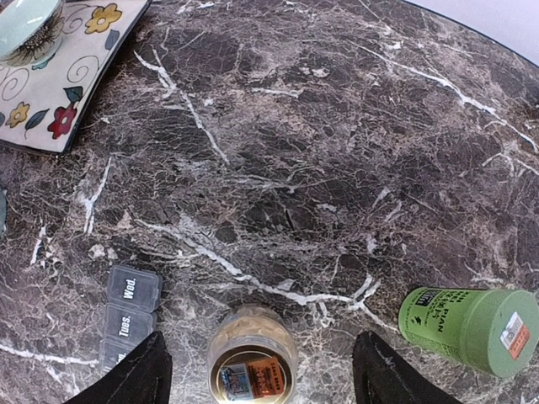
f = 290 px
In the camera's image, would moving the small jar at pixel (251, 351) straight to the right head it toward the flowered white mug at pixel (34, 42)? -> no
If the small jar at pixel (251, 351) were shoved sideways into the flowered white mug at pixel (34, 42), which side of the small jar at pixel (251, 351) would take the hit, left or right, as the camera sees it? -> left
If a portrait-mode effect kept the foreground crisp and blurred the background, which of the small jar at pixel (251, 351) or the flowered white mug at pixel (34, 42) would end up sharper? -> the small jar
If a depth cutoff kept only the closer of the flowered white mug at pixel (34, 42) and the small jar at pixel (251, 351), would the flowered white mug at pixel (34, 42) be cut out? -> yes
